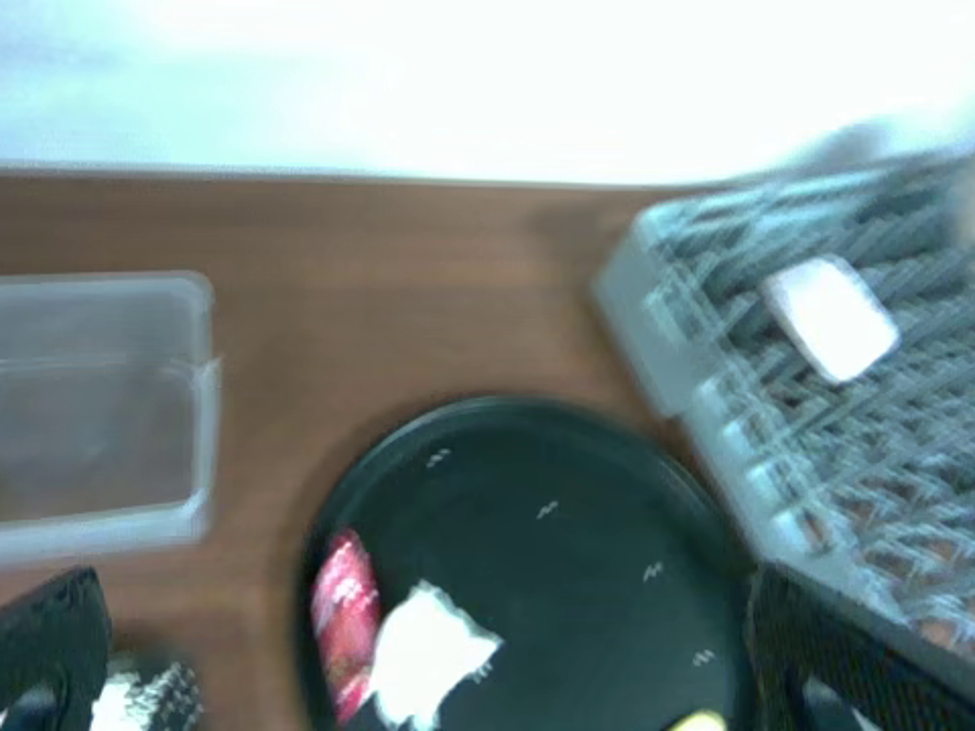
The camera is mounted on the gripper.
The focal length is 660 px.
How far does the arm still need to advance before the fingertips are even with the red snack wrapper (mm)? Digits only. 262
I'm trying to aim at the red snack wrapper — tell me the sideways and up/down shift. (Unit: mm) 62 left, 276 down
